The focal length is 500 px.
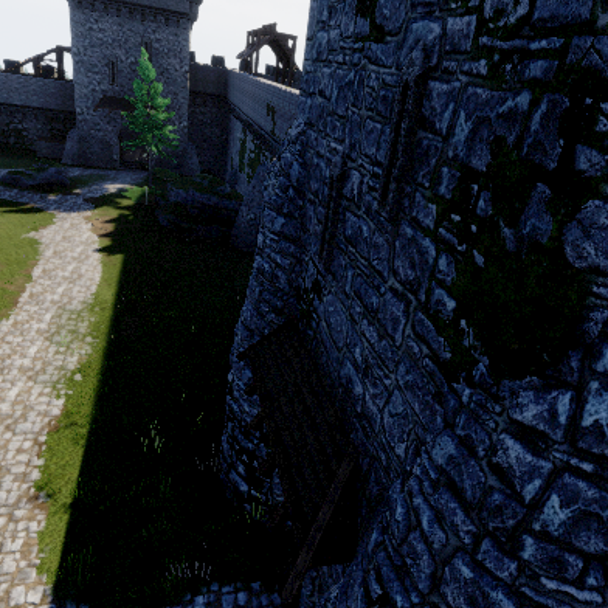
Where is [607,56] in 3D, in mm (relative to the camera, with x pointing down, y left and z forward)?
(-1723, -2125, 3347)

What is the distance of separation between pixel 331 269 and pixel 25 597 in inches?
380

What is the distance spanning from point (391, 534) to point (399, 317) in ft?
8.71

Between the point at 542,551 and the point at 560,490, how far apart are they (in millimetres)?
613

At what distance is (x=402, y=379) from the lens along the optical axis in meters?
6.29

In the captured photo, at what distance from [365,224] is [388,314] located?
164 cm

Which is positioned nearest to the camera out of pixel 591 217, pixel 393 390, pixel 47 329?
pixel 591 217

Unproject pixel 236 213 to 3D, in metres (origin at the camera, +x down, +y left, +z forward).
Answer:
(-6.57, 4.72, 36.55)

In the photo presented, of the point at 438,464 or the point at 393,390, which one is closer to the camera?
the point at 438,464

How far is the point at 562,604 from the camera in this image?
411 centimetres

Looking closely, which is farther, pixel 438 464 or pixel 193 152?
pixel 193 152

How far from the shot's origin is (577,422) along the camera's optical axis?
12.4 feet

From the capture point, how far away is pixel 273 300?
12082 millimetres

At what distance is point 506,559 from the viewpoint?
169 inches

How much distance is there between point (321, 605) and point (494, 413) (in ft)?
15.9

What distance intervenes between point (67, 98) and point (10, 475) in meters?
45.6

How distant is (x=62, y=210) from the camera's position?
35647mm

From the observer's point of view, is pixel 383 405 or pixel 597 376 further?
pixel 383 405

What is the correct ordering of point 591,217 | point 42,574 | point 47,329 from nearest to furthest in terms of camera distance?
1. point 591,217
2. point 42,574
3. point 47,329

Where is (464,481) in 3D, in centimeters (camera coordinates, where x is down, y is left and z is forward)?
(172, -157, 469)

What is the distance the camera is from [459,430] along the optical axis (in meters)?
4.81

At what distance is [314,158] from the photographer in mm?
10390

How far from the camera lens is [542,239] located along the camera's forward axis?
3.92m
